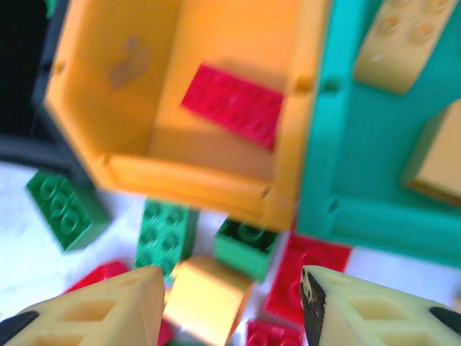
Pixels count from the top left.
Input: If someone looked at this image through the back of the sheet, on which side of the green lego at [73, 212] would they see the yellow brick at [407, 28], right or left? Answer in JSON.
Output: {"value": "left"}
Input: As the wrist camera sees it, which direction, right or left, brings the gripper toward contact with the yellow brick at [407, 28]? Answer in JSON.
Output: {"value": "right"}
